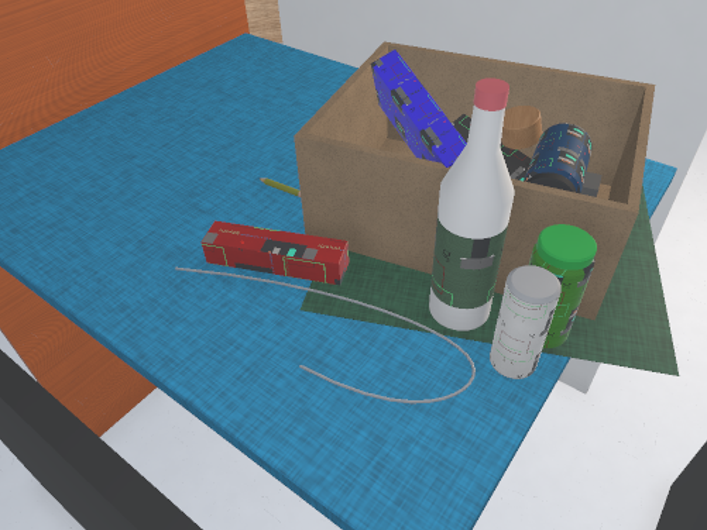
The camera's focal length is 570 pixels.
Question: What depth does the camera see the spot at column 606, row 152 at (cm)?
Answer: 85.1

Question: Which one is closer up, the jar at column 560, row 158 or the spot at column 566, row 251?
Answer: spot at column 566, row 251

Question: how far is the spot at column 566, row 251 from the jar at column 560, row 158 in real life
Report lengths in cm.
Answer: 16.1

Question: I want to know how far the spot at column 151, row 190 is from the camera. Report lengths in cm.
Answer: 91.3

